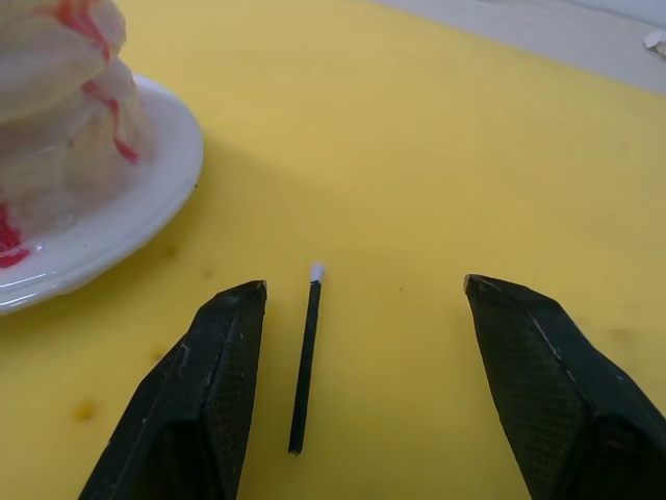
depth at point (85, 269):
10 cm.
depth of point (49, 245):
10 cm.
point (110, 27) camera depth:
11 cm.
point (515, 288) distance to camera:
9 cm.
point (348, 356) z distance from camera:
10 cm.
foreground pick, point (312, 256) vs point (25, 292):
Point (25, 292).
